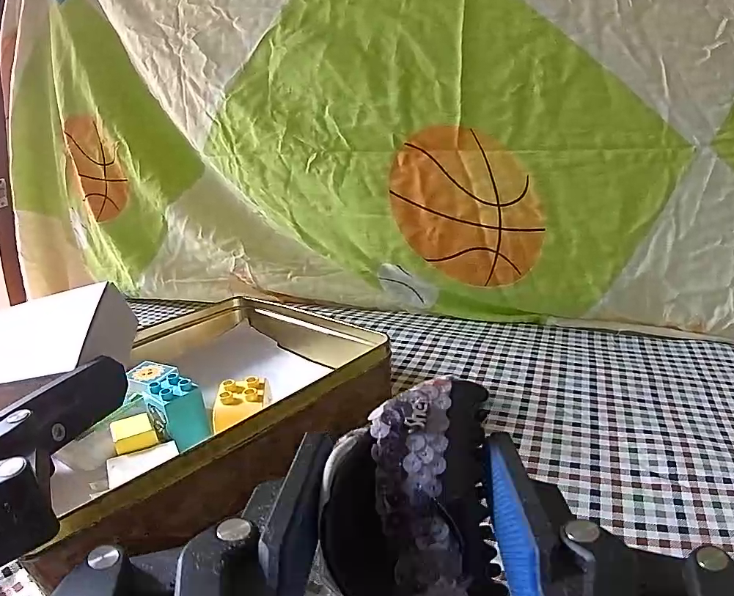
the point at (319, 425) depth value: 27.0 cm
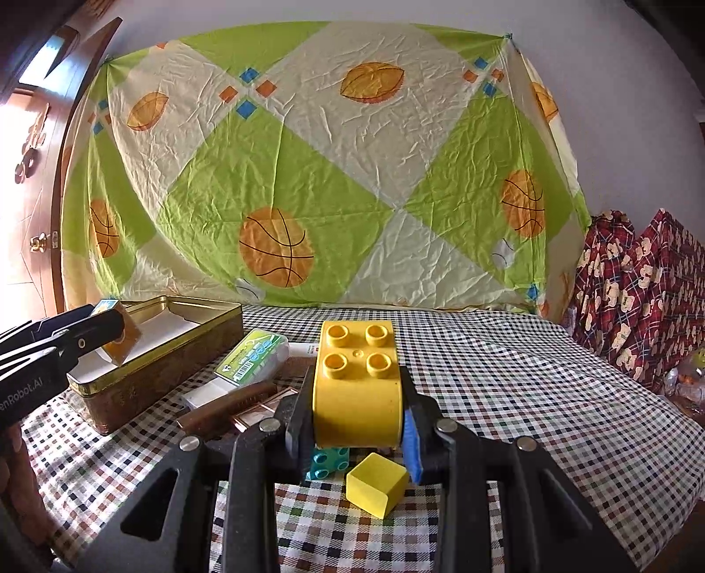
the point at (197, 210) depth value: 47.3 cm
